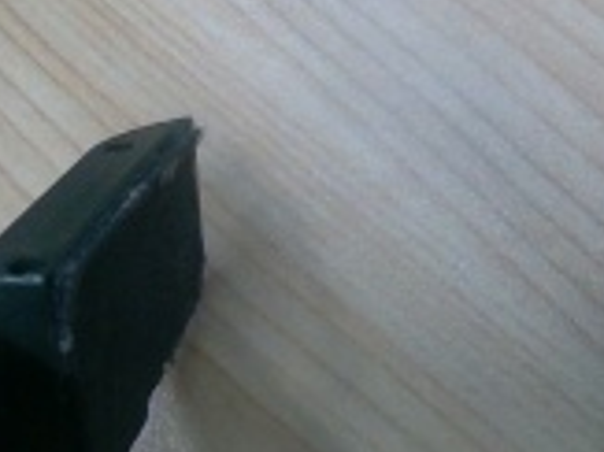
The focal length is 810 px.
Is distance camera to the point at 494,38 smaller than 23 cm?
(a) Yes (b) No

(a) Yes

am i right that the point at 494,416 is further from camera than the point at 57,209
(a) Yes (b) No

(a) Yes

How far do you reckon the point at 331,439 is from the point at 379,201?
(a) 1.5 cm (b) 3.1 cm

(b) 3.1 cm

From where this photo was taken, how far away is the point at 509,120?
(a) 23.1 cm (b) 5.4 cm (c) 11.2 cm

(c) 11.2 cm

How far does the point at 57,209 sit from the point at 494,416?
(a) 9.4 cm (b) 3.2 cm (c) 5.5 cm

(c) 5.5 cm

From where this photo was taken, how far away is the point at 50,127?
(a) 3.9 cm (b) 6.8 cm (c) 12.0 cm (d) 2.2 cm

(c) 12.0 cm

